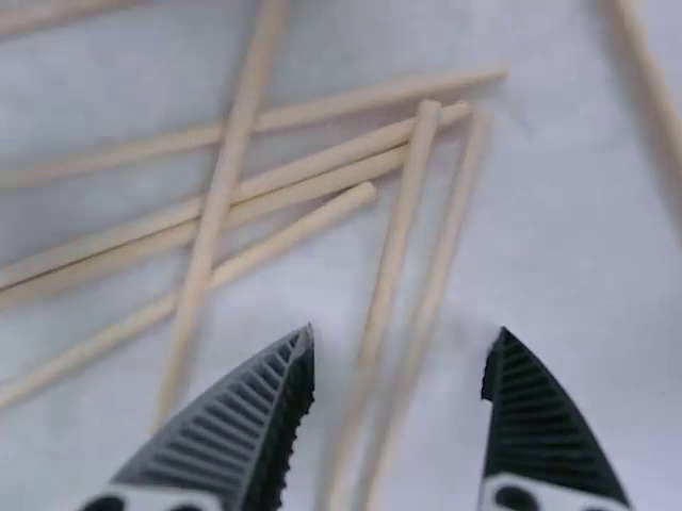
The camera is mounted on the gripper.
Between point (115, 87) and point (341, 421), how much farther out is the latter?

roughly 2.2 centimeters

Estimate the distance between the camera and point (442, 300).

roughly 14.1 centimeters

Say the depth of point (392, 181).

roughly 13.3 centimeters

Please give distance of point (115, 87) from point (658, 446).

roughly 19.2 centimeters

How far back from the lens is point (516, 216)?

roughly 13.4 centimeters

Find the distance between point (156, 49) and the camera.

roughly 12.9 centimeters

If I'm looking through this camera, how far away is point (658, 446)?

roughly 14.9 centimeters

